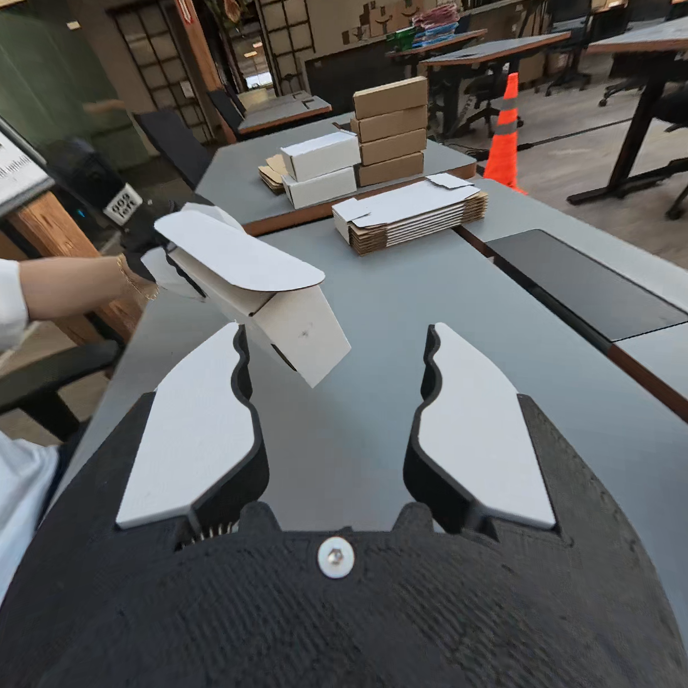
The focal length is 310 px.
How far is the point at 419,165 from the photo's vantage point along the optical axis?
2.394 ft

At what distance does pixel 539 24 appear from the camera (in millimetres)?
4432

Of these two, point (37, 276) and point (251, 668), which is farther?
point (37, 276)

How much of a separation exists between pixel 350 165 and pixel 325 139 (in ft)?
0.28

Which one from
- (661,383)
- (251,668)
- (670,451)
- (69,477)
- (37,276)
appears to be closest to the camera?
(251,668)

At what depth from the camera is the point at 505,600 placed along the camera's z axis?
4.6 cm

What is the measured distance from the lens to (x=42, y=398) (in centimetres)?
52.6

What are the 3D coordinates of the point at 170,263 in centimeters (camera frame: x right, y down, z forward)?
(-17.3, -8.1, 30.2)

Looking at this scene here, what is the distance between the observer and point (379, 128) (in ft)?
2.22

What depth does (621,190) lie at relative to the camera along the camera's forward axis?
194.7cm

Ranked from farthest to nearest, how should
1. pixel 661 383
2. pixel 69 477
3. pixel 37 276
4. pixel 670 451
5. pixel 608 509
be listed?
1. pixel 37 276
2. pixel 69 477
3. pixel 661 383
4. pixel 670 451
5. pixel 608 509

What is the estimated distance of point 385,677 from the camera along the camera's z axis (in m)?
0.04

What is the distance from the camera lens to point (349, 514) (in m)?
0.26

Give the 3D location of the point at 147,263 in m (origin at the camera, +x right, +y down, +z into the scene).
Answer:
(-0.202, -0.083, 0.312)

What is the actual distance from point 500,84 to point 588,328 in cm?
395.7

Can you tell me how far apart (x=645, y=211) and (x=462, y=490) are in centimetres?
254.4

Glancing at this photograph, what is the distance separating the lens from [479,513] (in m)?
0.06

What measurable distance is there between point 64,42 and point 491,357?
222.42 inches

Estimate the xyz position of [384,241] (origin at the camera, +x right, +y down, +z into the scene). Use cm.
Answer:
(7.2, -18.3, 55.2)

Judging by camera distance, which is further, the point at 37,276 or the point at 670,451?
the point at 37,276

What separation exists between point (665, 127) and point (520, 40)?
1409 millimetres

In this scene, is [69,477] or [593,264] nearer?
[69,477]

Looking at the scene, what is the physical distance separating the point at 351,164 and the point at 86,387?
1.69 m
